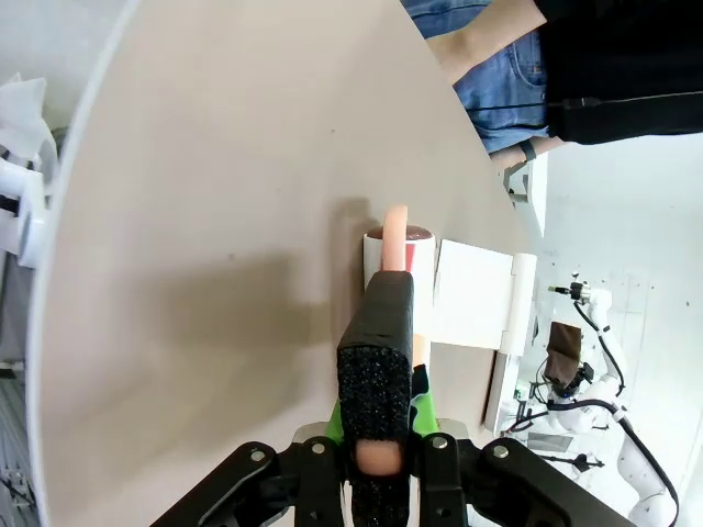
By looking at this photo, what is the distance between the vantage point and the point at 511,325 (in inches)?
15.28

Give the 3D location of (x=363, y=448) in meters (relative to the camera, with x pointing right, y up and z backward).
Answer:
(0.003, -0.050, -0.103)

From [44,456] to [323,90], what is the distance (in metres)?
0.215

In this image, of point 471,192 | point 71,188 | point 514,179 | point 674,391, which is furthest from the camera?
point 674,391

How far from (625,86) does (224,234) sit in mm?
629

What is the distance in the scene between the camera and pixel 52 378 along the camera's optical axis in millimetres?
99

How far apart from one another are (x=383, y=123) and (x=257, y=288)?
155mm

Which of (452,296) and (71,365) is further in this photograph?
(452,296)

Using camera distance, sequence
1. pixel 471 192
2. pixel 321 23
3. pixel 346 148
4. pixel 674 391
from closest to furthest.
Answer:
pixel 321 23 → pixel 346 148 → pixel 471 192 → pixel 674 391

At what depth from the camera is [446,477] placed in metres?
0.088

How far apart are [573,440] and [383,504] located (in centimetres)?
332.4

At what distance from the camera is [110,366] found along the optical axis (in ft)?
0.390

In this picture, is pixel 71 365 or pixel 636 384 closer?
pixel 71 365

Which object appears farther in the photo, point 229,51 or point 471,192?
point 471,192

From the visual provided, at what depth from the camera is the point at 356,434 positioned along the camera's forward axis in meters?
0.103

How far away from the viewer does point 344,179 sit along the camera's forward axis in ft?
0.758

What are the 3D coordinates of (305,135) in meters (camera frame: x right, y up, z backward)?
(-0.024, 0.069, -0.198)

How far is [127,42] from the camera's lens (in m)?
0.108

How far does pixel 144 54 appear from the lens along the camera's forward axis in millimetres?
114

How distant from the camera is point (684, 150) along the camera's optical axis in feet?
6.972

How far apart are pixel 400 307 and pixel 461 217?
0.346m

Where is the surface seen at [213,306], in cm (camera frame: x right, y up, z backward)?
(-5.7, -1.6, -15.9)

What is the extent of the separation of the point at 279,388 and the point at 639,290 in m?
3.956
